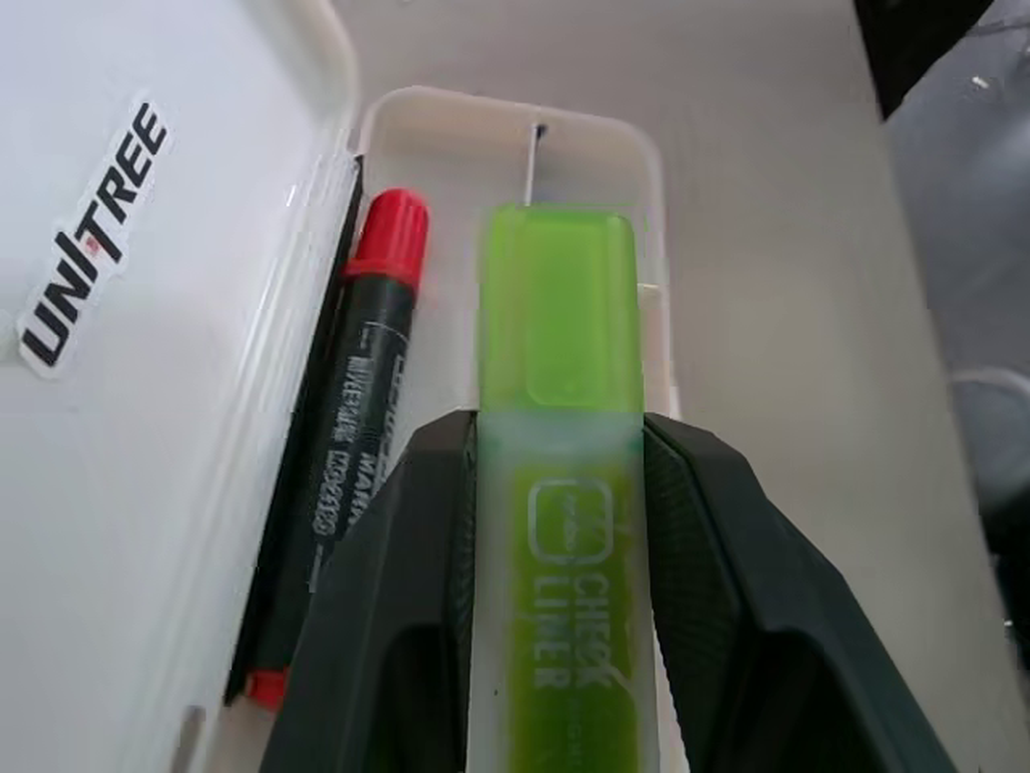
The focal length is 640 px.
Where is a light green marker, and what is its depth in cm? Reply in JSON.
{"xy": [564, 653], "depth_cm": 8.3}
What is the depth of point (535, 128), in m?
0.208
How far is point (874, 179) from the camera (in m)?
0.220
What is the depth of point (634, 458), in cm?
9.3
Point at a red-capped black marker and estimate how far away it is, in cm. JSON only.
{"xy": [351, 425], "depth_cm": 14.5}
